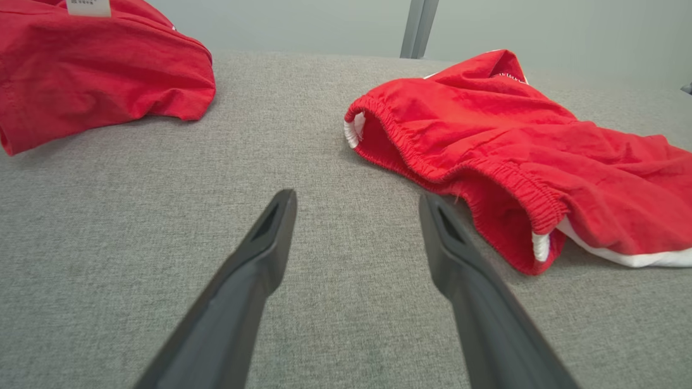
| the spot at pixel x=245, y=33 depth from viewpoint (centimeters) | 63.4 |
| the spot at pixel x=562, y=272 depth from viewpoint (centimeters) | 19.4 |
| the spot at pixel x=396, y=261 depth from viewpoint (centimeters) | 18.7 |
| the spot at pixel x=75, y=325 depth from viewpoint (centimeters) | 14.6 |
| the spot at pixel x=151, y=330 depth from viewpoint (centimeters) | 14.9 |
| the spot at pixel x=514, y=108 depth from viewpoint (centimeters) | 27.7 |
